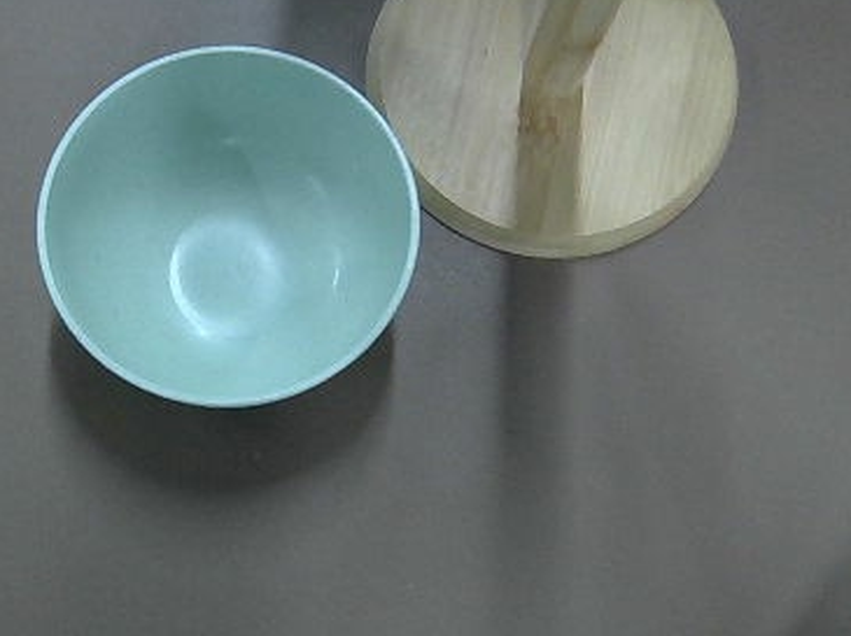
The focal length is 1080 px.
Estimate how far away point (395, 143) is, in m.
0.38
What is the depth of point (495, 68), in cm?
43.7
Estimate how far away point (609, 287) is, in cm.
42.9
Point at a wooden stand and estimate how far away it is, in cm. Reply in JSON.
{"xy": [551, 59], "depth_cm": 40.7}
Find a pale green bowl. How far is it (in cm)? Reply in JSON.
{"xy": [231, 215], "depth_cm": 42.7}
